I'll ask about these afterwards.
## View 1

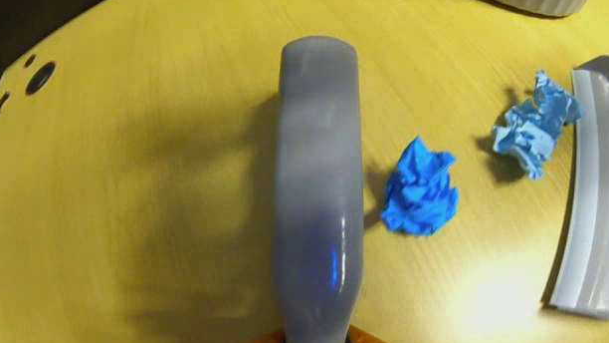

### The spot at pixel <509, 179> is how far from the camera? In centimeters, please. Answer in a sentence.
Its depth is about 15.3 cm.

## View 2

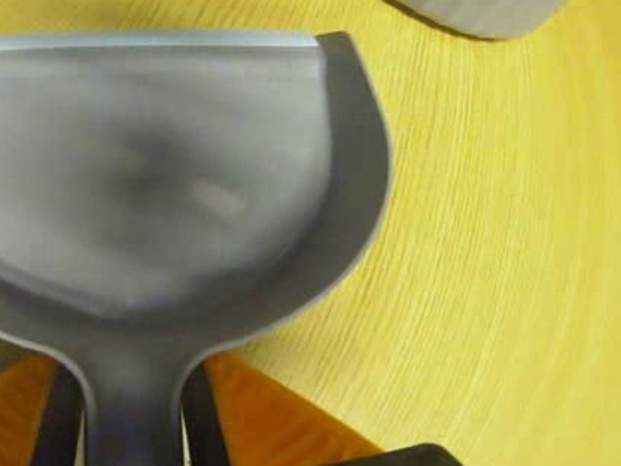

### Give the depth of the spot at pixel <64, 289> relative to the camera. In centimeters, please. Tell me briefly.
Maybe 14.7 cm.

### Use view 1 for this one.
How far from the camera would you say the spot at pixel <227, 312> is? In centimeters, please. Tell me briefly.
Approximately 15.0 cm.

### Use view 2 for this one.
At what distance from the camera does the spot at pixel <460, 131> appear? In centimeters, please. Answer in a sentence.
That's 23.7 cm.

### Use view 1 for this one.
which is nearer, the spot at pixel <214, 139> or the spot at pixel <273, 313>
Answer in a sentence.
The spot at pixel <273, 313> sits closer.

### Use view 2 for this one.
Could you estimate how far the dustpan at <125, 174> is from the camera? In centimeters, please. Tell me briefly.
About 16.0 cm from the camera.

